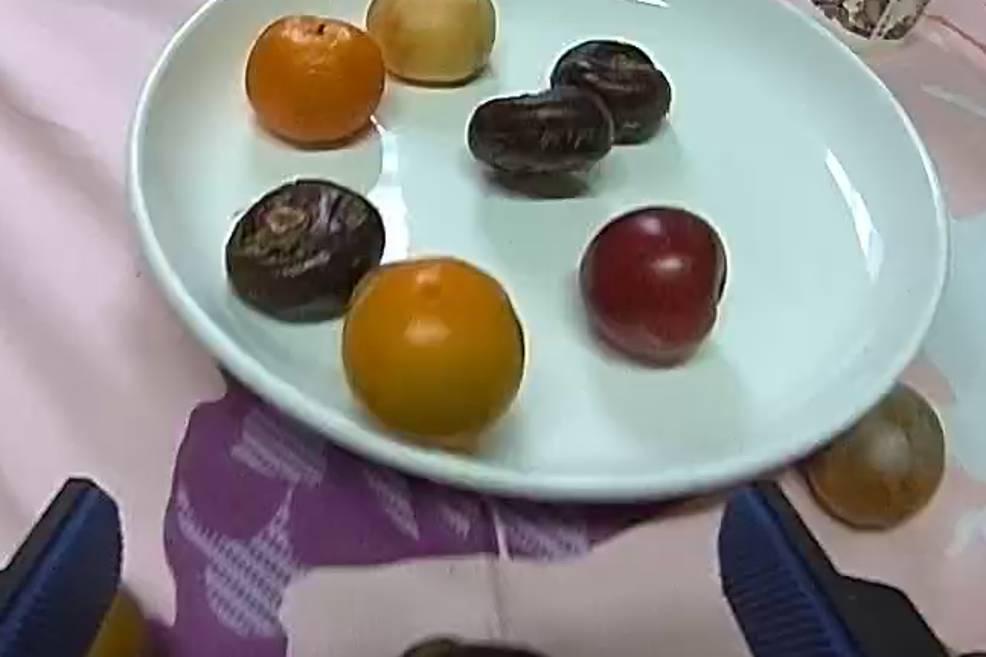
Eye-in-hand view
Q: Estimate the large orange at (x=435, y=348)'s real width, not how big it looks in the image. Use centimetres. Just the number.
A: 4.0
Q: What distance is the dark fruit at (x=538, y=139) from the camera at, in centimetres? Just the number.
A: 27.9
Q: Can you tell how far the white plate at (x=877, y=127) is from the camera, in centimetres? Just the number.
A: 29.8
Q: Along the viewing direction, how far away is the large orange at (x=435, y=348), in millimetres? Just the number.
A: 187
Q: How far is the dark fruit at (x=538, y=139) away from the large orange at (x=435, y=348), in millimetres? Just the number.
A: 111
